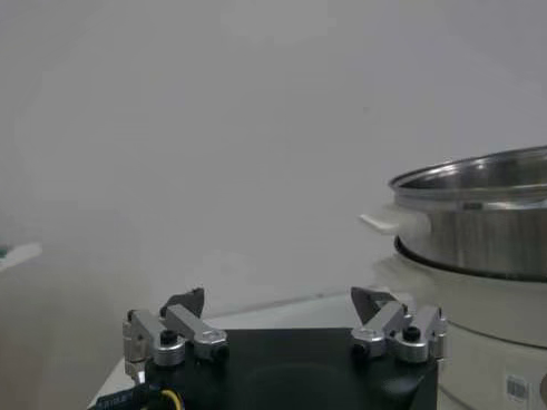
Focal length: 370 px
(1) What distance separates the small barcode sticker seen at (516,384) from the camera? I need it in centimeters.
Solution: 29.8 cm
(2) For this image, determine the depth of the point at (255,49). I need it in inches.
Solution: 24.6 in
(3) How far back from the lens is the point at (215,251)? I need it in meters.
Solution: 0.666 m
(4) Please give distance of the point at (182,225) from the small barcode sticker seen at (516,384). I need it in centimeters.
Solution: 52.2 cm
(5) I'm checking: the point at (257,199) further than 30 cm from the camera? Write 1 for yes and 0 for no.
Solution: 1
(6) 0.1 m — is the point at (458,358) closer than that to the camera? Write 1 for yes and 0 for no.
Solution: 0
